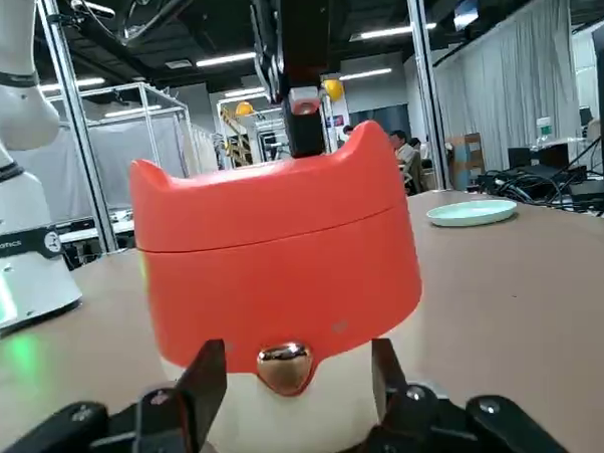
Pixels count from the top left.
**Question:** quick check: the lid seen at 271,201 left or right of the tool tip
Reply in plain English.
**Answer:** My answer: left.

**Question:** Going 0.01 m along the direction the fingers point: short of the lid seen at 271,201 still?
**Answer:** yes

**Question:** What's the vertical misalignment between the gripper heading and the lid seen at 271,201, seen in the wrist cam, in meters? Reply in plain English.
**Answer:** Move 0.057 m up.

